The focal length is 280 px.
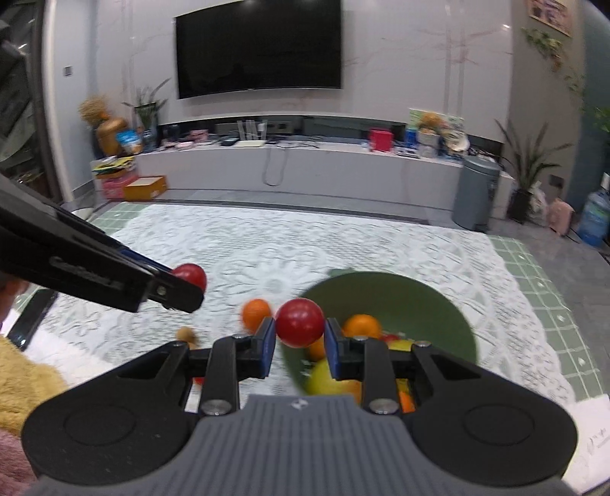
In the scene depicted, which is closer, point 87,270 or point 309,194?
point 87,270

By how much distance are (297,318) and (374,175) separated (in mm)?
1687

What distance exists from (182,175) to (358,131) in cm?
131.3

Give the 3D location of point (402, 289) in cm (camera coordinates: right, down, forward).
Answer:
(12.1, 3.9, 32.6)

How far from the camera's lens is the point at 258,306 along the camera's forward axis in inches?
13.70

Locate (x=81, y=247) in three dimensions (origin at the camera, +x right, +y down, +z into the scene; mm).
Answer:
(-79, -4, 81)

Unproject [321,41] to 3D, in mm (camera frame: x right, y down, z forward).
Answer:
(133, -1342, 1407)

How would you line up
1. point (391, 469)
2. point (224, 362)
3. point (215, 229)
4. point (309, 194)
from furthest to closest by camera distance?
point (309, 194) → point (215, 229) → point (224, 362) → point (391, 469)

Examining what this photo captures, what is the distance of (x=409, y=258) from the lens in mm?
500

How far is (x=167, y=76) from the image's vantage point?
5.719 ft

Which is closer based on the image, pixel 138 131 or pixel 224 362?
pixel 224 362

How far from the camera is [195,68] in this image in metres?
1.623

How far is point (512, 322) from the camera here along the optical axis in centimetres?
34.9

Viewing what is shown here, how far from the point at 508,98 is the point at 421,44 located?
28.38 inches

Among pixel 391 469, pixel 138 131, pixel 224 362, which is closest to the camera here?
pixel 391 469

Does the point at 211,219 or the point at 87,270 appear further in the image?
the point at 211,219

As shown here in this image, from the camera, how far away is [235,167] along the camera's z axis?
6.002 ft

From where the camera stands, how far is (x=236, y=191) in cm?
191.6

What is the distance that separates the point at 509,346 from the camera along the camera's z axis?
1.025 ft

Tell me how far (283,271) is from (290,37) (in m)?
1.706

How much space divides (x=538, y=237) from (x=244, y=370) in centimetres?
208.3

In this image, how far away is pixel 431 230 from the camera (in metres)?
0.592

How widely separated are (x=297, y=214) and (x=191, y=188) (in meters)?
1.618
